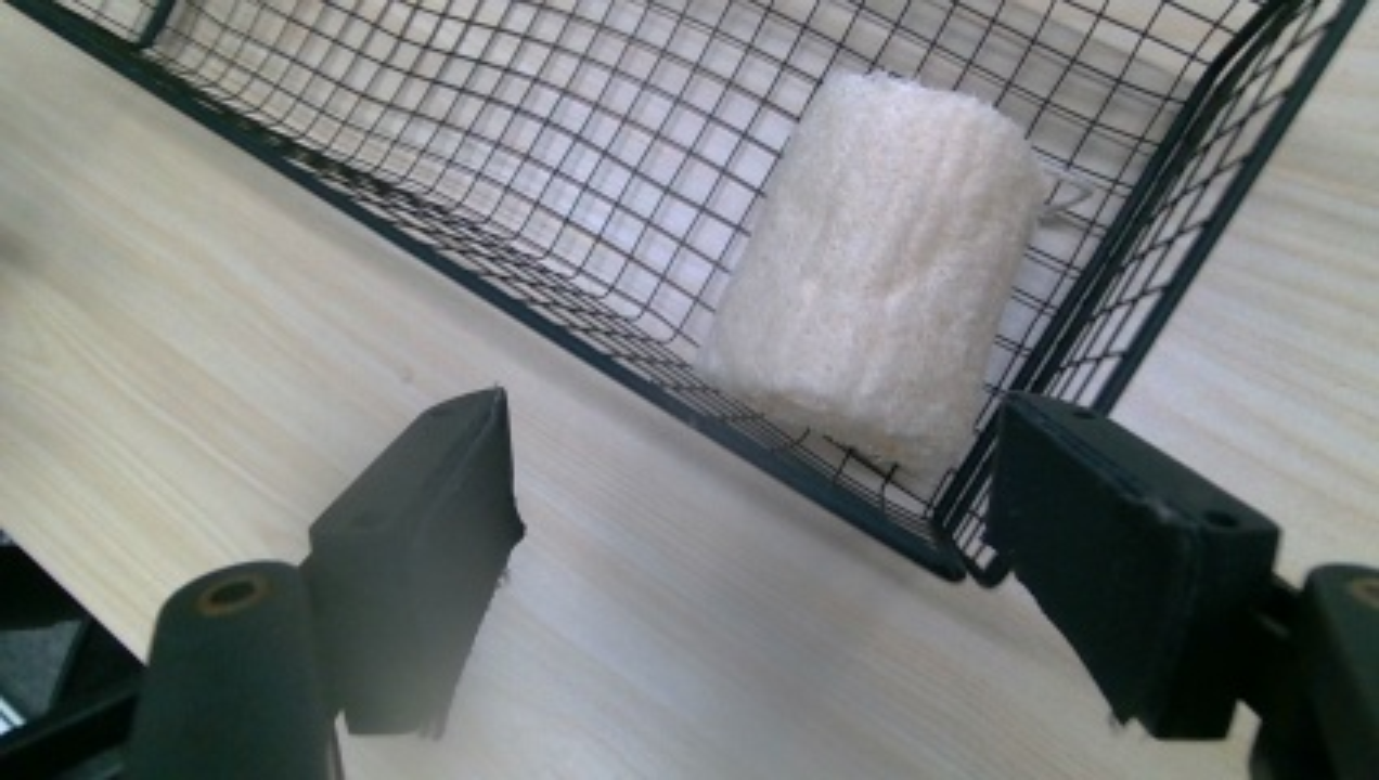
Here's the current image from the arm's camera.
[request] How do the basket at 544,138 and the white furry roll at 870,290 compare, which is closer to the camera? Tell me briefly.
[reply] It's the white furry roll.
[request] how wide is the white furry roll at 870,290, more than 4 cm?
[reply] yes
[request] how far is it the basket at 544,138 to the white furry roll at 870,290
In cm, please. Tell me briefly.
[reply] About 15 cm, straight-line.
